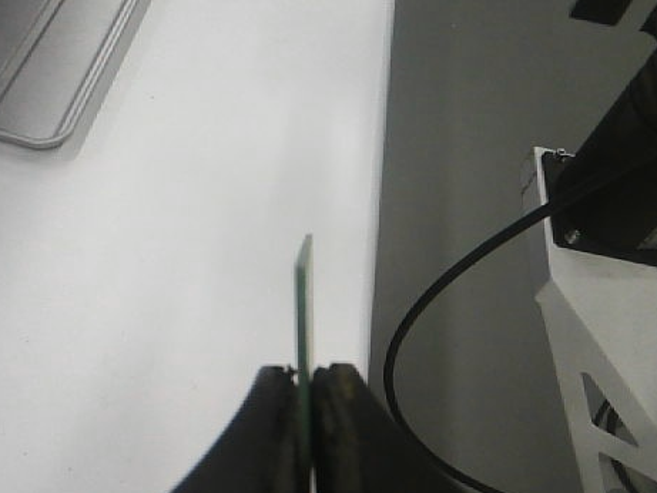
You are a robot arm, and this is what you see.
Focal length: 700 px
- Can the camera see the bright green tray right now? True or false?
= False
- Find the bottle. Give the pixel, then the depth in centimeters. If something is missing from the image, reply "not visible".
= not visible
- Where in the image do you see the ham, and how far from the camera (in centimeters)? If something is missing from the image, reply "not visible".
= not visible
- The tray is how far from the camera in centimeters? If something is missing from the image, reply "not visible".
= 42.4
